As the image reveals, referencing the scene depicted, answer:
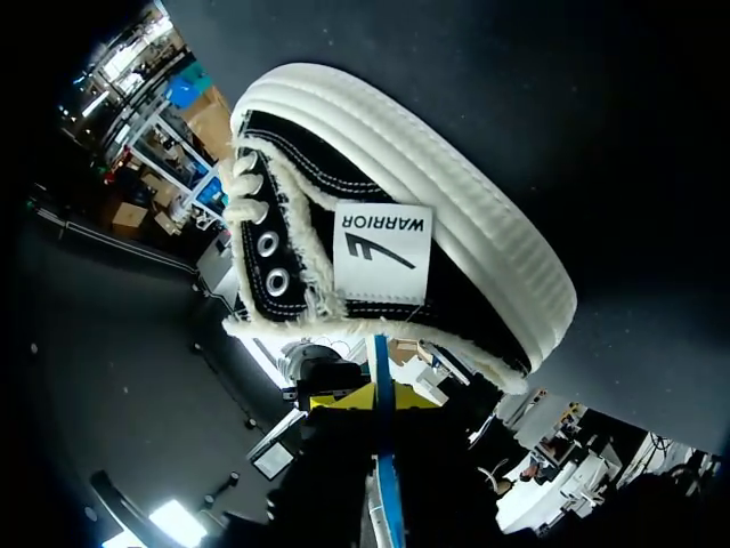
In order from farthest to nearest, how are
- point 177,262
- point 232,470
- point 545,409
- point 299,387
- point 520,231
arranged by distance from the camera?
point 177,262 > point 232,470 > point 545,409 > point 299,387 > point 520,231

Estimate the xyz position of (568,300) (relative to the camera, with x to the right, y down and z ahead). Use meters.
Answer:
(0.079, 0.004, 0.077)

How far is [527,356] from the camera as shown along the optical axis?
0.267ft

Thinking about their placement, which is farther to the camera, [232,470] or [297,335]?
[232,470]

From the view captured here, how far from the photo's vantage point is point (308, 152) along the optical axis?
0.085m

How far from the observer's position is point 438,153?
0.077 meters

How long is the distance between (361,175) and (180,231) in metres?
3.444

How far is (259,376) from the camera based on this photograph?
263.3 cm

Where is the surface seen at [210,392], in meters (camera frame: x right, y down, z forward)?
(-2.077, 1.238, 2.203)

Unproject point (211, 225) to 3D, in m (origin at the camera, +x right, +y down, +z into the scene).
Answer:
(-2.304, -0.896, 2.601)

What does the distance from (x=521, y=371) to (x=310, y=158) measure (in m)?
0.125

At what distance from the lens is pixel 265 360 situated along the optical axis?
2676 mm

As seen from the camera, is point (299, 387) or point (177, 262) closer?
point (299, 387)

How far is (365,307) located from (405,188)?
4.4cm

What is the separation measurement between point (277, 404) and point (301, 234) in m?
3.173

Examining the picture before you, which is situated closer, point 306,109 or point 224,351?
point 306,109

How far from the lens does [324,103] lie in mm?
76

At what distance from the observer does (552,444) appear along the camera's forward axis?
2030mm

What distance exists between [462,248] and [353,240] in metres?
0.038

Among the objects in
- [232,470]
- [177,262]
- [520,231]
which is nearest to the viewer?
[520,231]

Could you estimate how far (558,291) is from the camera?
0.249ft

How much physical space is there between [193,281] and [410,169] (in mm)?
3840

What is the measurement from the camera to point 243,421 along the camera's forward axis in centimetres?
235.2
